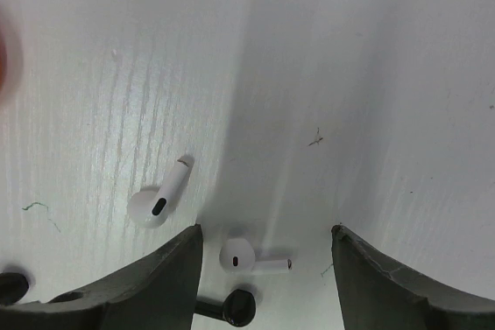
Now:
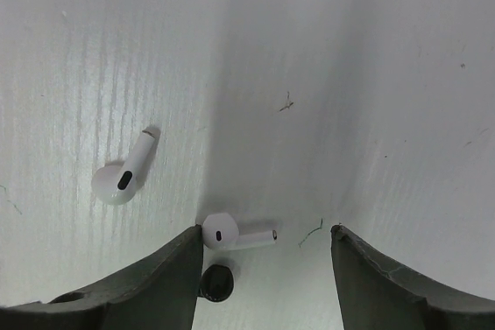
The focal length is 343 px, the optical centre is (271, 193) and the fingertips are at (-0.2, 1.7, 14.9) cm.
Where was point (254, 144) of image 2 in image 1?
[281, 176]
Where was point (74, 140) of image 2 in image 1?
[114, 166]
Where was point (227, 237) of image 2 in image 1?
[243, 263]
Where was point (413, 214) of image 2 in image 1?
[438, 249]
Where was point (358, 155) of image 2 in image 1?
[383, 190]
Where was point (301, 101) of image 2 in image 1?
[330, 136]
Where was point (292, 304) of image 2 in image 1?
out of view
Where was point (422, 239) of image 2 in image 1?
[446, 274]
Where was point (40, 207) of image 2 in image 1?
[78, 227]
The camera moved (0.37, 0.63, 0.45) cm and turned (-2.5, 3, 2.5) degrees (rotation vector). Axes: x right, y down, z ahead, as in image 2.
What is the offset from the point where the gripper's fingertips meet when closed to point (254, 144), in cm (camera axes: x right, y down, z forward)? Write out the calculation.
In image 1: (281, 176)
Lens distortion: small
Corrected for the turn = (281, 176) rotated by (2.5, -3, -2.5) degrees = (262, 161)
Shift in y = 161 - 144 = 17 px
Pixels from centre = 161 - 193 = -32 px
Depth = (focal length · move down - pixels from centre · move ahead) / shift = (343 · 0.63 - (-32) · 0.45) / 17 = (216.09 - (-14.4)) / 17 = 230.49 / 17 = 13.6 cm
Right of the camera = (x - centre x) · depth / focal length = (254 - 271) · 13.6 / 343 = -0.7 cm
Down from the camera = (y - centre y) · depth / focal length = (144 - 193) · 13.6 / 343 = -1.9 cm
From the fingertips = (right, down, depth) - fingertips = (-0.7, -1.9, 13.6) - (-0.2, 1.7, 14.9) = (-0.5, -3.6, -1.3) cm
Is that point where the fingertips would close? no
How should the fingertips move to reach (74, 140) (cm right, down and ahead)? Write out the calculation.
In image 1: (114, 166)
Lens distortion: small
Corrected for the turn = (114, 166) rotated by (2.5, -3, -2.5) degrees = (90, 157)
Shift in y = 157 - 140 = 17 px
Pixels from centre = 157 - 193 = -36 px
Depth = (focal length · move down - pixels from centre · move ahead) / shift = (343 · 0.63 - (-36) · 0.45) / 17 = (216.09 - (-16.2)) / 17 = 232.29 / 17 = 13.7 cm
Right of the camera = (x - centre x) · depth / focal length = (74 - 271) · 13.7 / 343 = -7.9 cm
Down from the camera = (y - centre y) · depth / focal length = (140 - 193) · 13.7 / 343 = -2.1 cm
From the fingertips = (right, down, depth) - fingertips = (-7.9, -2.1, 13.7) - (-0.2, 1.7, 14.9) = (-7.7, -3.8, -1.2) cm
Is that point where the fingertips would close? no
